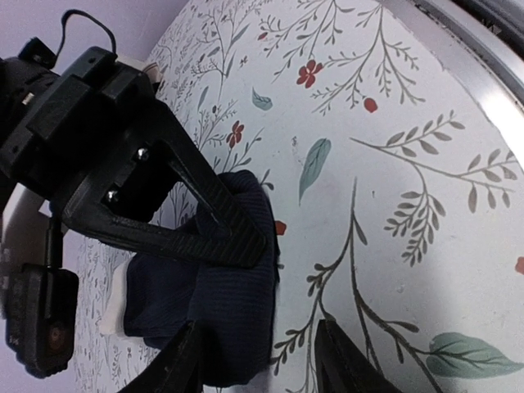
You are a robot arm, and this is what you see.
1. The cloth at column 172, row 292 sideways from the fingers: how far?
left by 57 millimeters
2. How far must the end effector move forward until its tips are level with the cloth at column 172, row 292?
61 millimeters
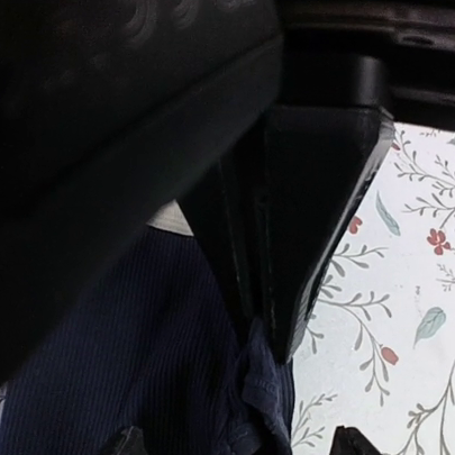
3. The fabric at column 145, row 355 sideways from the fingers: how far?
left by 38 millimeters
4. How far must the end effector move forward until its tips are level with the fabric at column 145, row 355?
56 millimeters
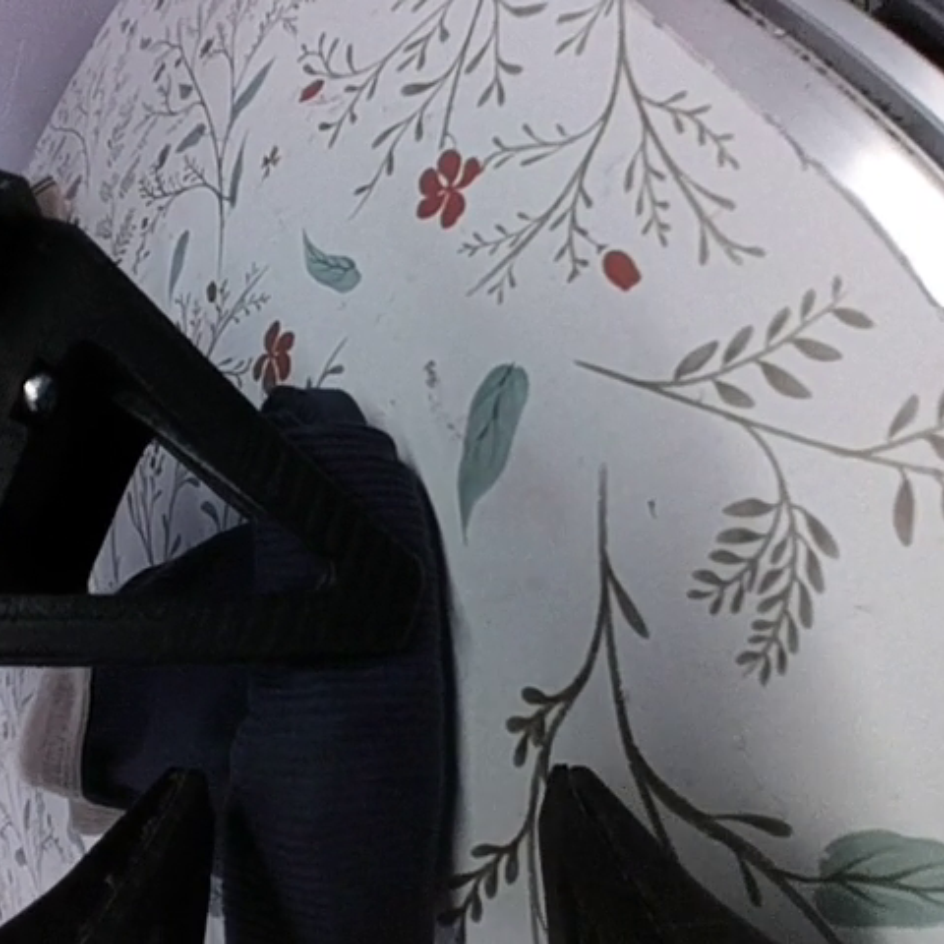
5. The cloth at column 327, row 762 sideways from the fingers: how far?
left by 8 millimeters
